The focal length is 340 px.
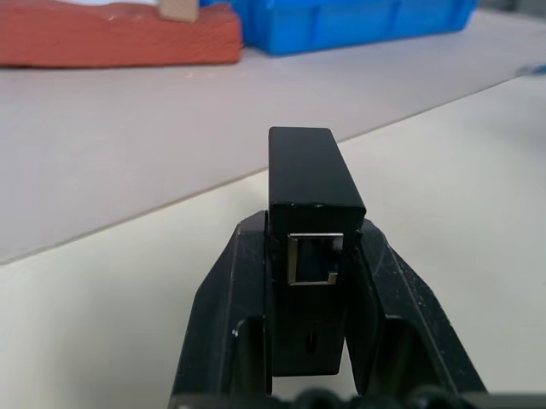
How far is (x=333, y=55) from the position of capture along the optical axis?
361 mm

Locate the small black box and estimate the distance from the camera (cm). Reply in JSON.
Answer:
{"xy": [307, 213], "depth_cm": 6.6}

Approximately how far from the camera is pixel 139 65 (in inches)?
12.16

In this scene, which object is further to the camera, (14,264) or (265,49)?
(265,49)

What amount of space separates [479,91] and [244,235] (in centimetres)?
30.4

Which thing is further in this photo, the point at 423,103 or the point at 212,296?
the point at 423,103

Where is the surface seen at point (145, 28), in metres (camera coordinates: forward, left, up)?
(0.292, 0.111, 0.155)

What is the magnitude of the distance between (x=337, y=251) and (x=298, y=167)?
0.021 meters

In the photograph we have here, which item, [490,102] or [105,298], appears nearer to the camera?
[105,298]

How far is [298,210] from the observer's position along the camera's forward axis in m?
0.066

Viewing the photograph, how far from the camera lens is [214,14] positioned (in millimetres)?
317

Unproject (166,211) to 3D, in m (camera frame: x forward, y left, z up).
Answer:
(0.160, 0.050, -0.003)

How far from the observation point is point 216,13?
32.3 cm

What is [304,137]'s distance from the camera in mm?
92

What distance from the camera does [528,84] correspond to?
1.021ft

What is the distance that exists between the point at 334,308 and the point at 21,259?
12.8 cm

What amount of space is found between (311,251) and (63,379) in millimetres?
83

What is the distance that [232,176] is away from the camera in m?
0.184
